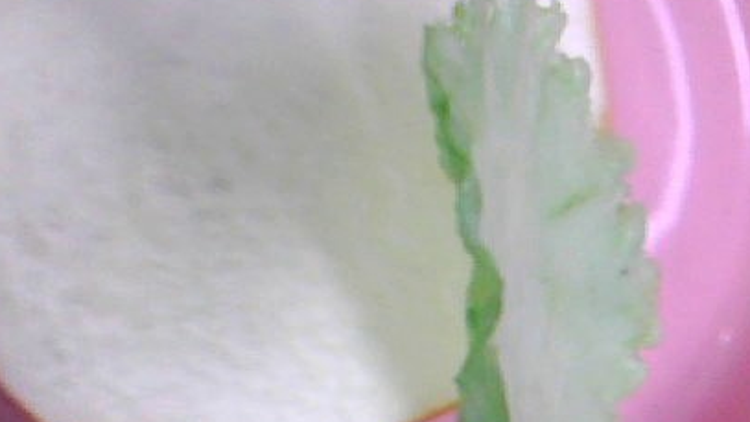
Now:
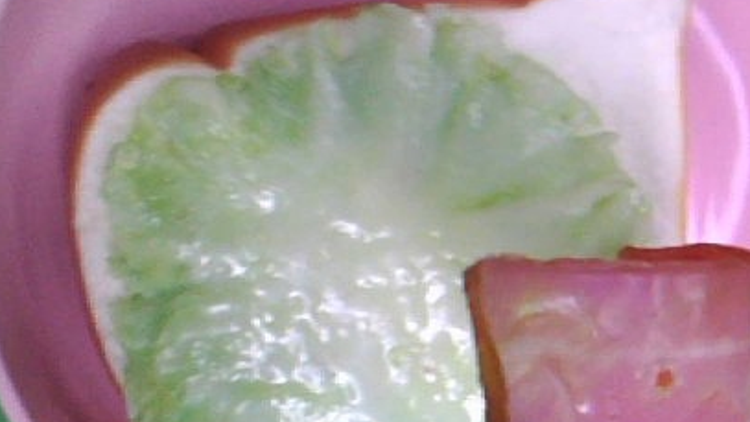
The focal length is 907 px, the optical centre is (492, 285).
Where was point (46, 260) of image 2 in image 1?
out of view
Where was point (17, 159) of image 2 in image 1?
out of view
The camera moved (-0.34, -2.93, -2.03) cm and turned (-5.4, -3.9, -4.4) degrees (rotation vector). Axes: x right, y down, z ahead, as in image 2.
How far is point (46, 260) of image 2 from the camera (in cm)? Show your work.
Same point in image 1: out of view, so can't triangulate
Depth ≈ 17.8 cm
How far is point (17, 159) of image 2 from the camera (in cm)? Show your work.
Same point in image 1: out of view, so can't triangulate
Depth ≈ 16.8 cm
